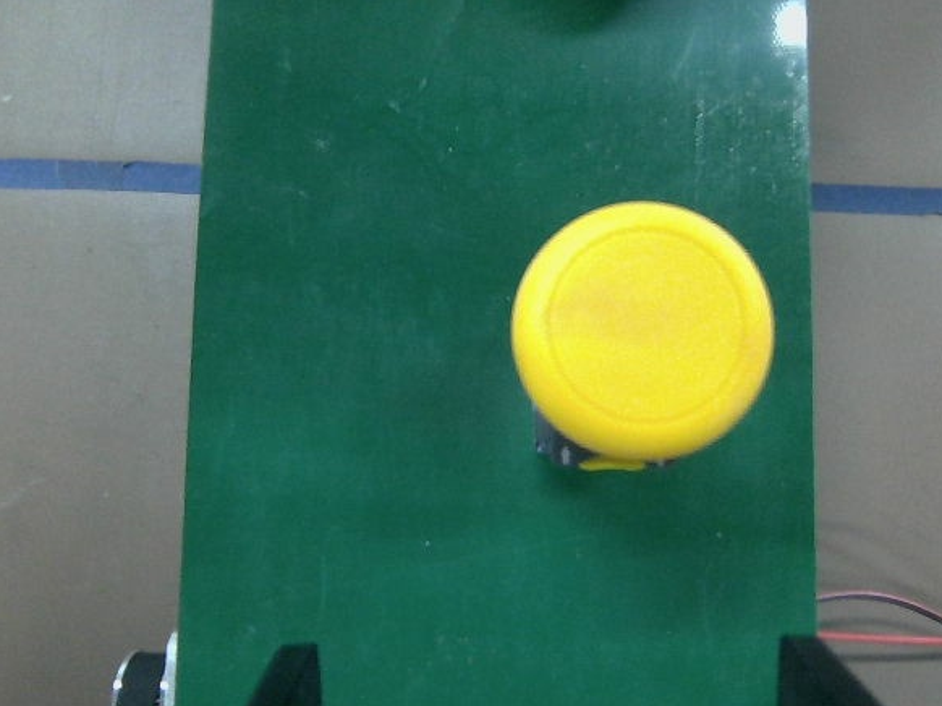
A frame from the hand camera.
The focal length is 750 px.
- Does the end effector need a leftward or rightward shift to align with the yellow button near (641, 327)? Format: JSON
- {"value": "right"}
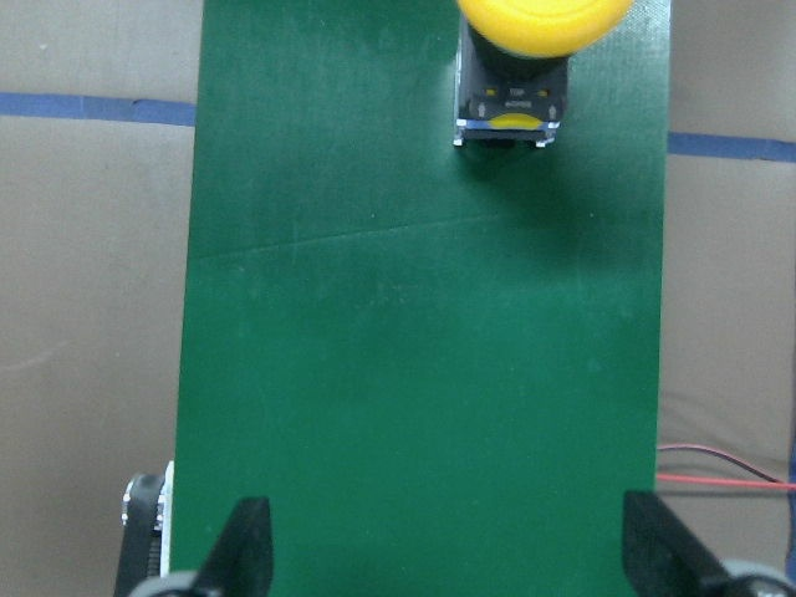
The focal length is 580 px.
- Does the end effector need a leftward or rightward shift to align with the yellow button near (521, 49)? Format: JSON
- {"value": "right"}
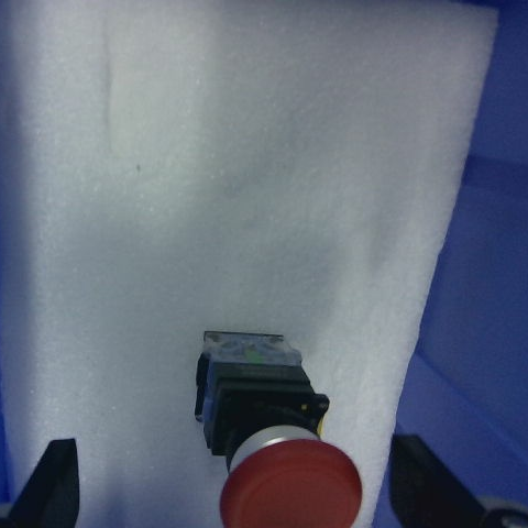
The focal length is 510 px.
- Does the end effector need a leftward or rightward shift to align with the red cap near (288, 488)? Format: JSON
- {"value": "right"}
